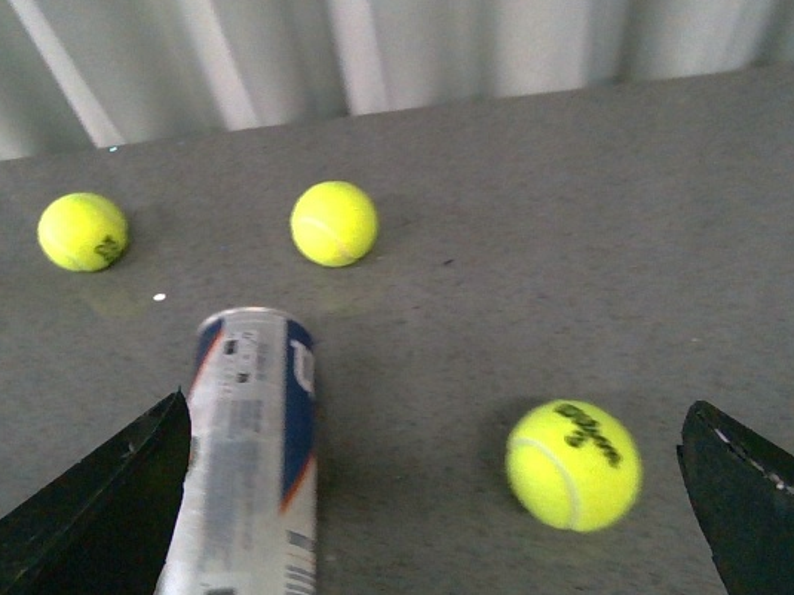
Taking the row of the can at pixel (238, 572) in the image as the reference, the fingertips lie above it.
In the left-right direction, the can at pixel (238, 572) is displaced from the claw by 0.073 m to the left.
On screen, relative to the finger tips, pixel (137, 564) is lower.
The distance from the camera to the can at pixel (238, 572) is 0.277 m.
